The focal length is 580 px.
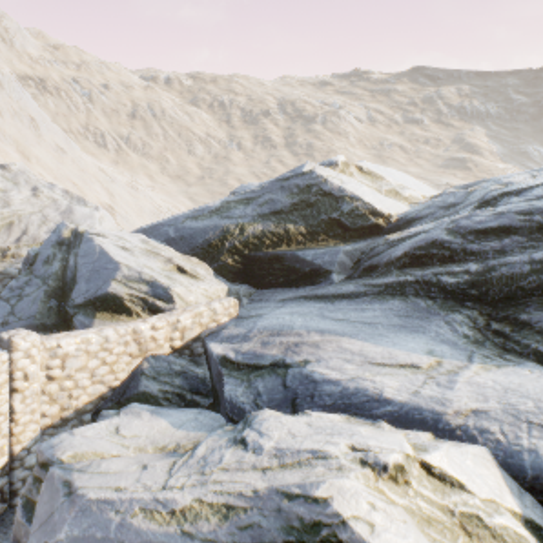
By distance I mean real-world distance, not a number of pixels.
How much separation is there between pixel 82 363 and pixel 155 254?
17.0 feet

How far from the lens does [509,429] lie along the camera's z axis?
8615 mm

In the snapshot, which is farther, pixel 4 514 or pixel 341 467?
pixel 4 514

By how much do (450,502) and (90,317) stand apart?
9727mm

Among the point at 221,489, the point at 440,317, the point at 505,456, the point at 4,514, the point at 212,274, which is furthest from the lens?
the point at 212,274

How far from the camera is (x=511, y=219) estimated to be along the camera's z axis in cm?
1442

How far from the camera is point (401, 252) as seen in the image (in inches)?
617

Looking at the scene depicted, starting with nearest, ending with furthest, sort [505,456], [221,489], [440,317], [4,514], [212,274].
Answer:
[221,489], [505,456], [4,514], [440,317], [212,274]

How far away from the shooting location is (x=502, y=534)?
7357mm

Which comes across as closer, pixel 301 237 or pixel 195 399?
pixel 195 399

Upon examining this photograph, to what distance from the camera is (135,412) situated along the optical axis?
445 inches

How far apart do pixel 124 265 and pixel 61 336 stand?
11.8 ft

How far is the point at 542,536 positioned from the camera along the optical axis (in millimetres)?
7841

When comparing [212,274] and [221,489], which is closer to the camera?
[221,489]

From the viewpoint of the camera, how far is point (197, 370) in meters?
14.2

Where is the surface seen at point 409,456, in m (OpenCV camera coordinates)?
(1.52, 2.02, 7.39)

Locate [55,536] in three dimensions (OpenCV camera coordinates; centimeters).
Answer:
(-235, 277, 668)

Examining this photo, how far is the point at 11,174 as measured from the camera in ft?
97.5

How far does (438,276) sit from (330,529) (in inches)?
363

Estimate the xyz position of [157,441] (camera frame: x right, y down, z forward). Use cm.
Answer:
(-193, 272, 1017)

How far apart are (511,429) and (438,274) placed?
244 inches

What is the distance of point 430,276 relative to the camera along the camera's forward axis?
47.6ft

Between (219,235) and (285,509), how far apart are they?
13.2 m
